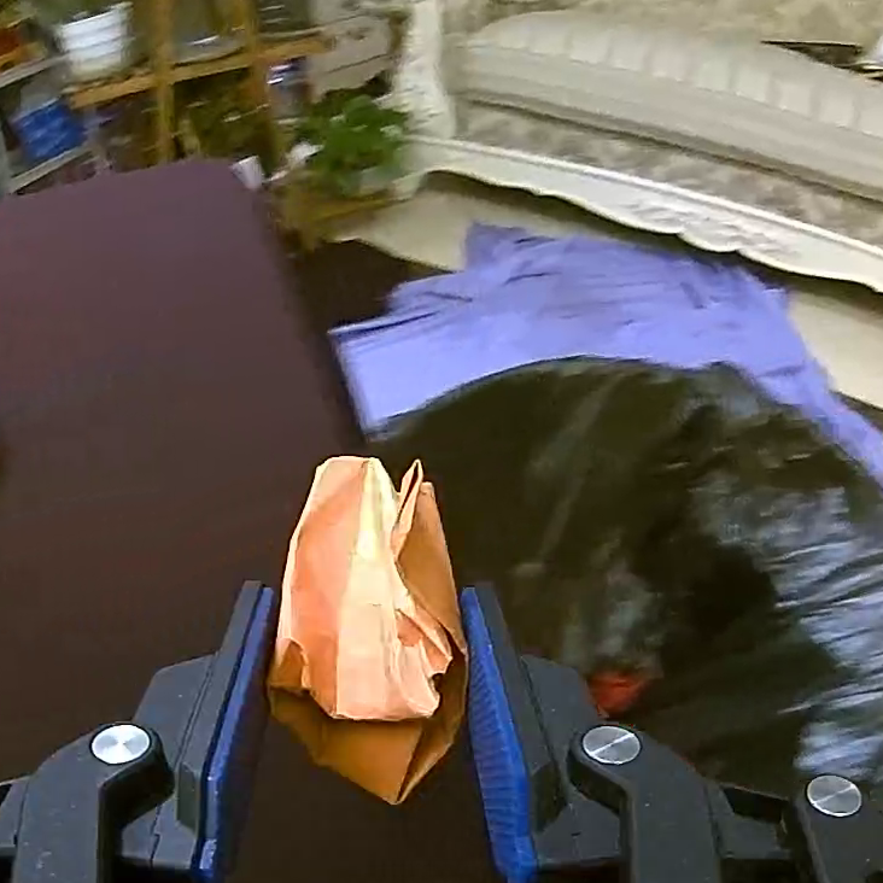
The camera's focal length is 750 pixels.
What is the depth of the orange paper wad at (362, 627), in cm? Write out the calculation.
Physical span ~ 2.8 cm
Endpoints: (278, 616), (463, 640)
Span in the image = sqrt((463 - 278)**2 + (640 - 616)**2) = 187 px
Distance = focal length * physical span / span in the image = 750 * 2.8 / 187 = 11.2 cm
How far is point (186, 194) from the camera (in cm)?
40.8
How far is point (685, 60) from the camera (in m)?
1.292
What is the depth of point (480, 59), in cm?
150.9
